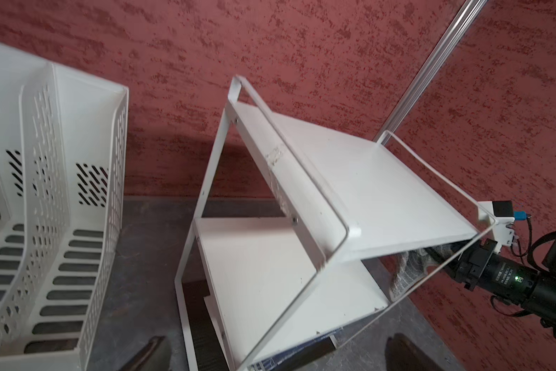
<question>How far in front of the tool tip does the bookshelf at <364, 183> sit along the approach axis, ignoring sideways offset?</question>
<answer>0.184 m</answer>
<question>quick check: the bookshelf at <364, 183> left or right of the tool tip</question>
<answer>Right</answer>
